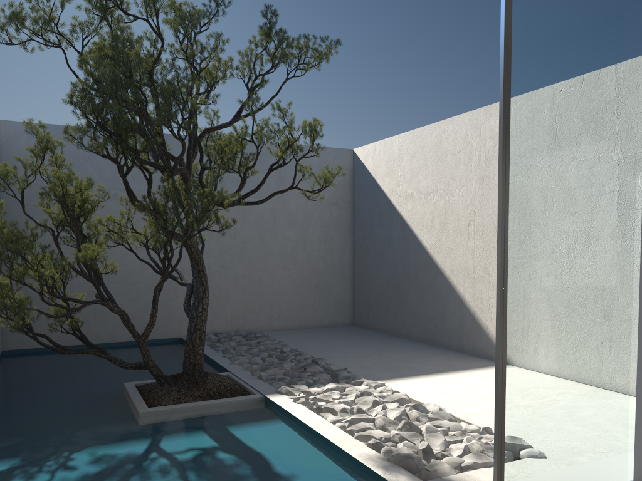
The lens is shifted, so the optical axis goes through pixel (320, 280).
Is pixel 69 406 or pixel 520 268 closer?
pixel 520 268

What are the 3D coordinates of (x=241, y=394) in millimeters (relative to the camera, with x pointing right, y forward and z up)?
(-673, 4703, -964)

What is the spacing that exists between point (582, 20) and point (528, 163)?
28.4 inches

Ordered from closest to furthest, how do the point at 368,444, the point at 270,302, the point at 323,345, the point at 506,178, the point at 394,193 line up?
the point at 506,178 < the point at 368,444 < the point at 323,345 < the point at 394,193 < the point at 270,302

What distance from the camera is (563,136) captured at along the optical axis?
2.47m

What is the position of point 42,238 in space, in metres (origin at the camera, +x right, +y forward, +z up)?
(-3.42, 6.82, 0.52)

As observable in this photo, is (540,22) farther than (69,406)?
No

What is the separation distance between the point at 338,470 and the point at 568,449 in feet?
4.11

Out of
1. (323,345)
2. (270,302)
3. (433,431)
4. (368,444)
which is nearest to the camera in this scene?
(368,444)

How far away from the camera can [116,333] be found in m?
7.26

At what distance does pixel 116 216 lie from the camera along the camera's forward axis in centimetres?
718

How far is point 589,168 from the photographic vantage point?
8.38ft

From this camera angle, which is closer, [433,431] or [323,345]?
[433,431]

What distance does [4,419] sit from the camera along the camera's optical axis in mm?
4157

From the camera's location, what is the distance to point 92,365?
607 centimetres

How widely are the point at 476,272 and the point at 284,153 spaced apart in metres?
2.94

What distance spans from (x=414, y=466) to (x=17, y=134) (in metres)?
6.14

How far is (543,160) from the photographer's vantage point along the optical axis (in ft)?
7.95

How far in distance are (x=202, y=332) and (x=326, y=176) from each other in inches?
67.2

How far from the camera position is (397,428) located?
3748 millimetres

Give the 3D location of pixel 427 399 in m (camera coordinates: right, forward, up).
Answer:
(0.86, 4.50, -0.96)

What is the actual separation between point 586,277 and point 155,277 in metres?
5.95

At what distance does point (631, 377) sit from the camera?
2.76 meters
